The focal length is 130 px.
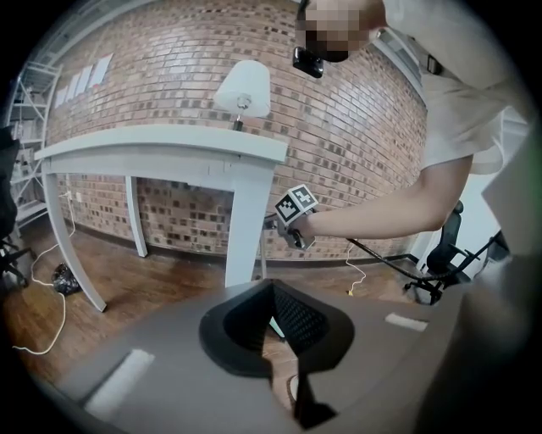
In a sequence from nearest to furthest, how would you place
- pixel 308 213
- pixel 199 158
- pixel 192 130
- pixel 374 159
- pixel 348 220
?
pixel 192 130, pixel 199 158, pixel 348 220, pixel 308 213, pixel 374 159

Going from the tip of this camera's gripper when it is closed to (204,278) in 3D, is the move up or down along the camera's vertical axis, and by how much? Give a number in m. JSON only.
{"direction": "down", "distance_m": 0.366}

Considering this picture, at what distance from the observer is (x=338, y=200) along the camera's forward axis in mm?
918

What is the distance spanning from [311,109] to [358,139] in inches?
17.12

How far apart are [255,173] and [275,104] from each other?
0.74 metres

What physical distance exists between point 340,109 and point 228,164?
3.278 feet

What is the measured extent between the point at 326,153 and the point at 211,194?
790mm

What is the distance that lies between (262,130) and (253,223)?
68.0 centimetres

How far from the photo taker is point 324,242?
103.9cm

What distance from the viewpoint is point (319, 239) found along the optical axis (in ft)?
3.32

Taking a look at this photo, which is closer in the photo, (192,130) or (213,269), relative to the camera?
(192,130)

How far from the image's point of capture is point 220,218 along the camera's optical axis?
796mm

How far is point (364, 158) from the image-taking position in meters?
0.84

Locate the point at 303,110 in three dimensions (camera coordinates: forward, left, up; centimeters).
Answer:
(64.8, -19.9, 64.9)

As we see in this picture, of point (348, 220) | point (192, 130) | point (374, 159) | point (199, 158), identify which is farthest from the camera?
point (374, 159)

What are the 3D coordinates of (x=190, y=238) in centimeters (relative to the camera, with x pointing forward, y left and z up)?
(80.3, 56.5, -15.8)

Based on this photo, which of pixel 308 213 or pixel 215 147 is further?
pixel 308 213

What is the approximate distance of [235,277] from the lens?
0.24m

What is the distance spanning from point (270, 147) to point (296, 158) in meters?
0.69

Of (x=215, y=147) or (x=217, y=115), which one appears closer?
(x=215, y=147)

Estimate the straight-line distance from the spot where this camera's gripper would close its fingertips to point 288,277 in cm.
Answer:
95.5

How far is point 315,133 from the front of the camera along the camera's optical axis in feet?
2.34

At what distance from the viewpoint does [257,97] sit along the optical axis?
371 millimetres

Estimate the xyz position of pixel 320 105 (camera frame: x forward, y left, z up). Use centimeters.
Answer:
(64.7, -31.8, 71.4)

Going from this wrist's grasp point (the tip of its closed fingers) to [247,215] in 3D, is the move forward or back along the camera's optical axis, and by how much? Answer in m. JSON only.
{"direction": "forward", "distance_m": 0.088}

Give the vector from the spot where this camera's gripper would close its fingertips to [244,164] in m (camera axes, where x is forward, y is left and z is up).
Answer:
(0.057, 0.045, 0.125)

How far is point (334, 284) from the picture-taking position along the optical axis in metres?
0.96
